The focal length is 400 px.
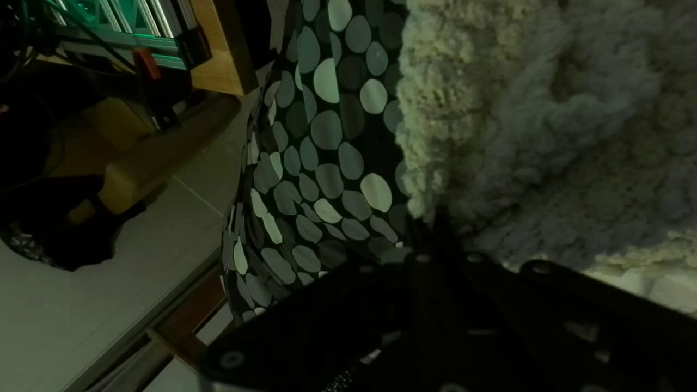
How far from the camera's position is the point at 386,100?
1.176 ft

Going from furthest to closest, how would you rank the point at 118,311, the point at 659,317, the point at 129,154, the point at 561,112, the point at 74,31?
the point at 118,311, the point at 129,154, the point at 74,31, the point at 561,112, the point at 659,317

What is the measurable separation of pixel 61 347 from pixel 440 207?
1922mm

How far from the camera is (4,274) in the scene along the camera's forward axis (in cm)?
161.7

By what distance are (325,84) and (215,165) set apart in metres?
1.833

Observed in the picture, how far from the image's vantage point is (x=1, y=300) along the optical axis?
1.567 meters

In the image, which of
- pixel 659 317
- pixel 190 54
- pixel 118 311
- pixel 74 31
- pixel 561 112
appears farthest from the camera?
pixel 118 311

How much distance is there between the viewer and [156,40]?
465 millimetres

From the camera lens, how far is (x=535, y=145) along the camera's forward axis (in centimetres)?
14.7

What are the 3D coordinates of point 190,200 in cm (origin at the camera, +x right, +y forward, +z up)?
(-87.4, 217.1, -1.2)

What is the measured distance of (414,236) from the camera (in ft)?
0.488

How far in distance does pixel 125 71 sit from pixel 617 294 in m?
0.613

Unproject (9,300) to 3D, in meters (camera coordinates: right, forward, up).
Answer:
(-1.348, 1.578, -0.406)

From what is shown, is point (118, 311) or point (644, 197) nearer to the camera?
point (644, 197)

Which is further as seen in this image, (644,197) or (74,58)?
(74,58)

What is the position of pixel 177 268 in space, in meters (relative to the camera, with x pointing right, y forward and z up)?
(-0.838, 1.932, -0.342)

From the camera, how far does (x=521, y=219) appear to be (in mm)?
162

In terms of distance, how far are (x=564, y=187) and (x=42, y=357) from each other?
1.964m

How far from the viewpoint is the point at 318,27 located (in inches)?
14.47

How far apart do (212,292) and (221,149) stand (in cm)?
68.8

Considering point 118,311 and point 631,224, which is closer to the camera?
point 631,224

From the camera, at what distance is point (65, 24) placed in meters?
0.551

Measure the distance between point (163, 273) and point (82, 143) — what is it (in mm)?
670
